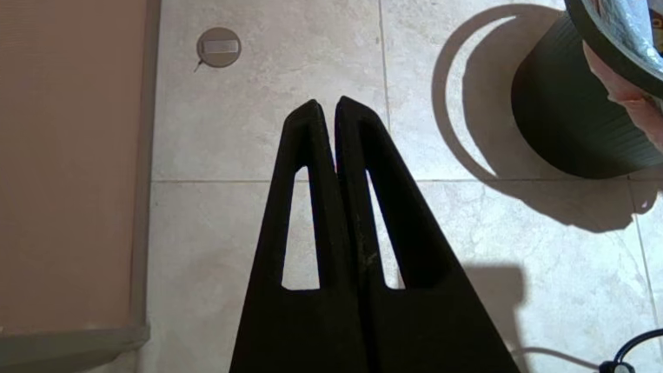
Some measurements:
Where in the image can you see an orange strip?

This photo doesn't show any orange strip.

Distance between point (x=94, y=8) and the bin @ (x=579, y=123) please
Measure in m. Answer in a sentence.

Measured point to point, point (x=94, y=8) and the bin @ (x=579, y=123) are 0.519 meters apart.

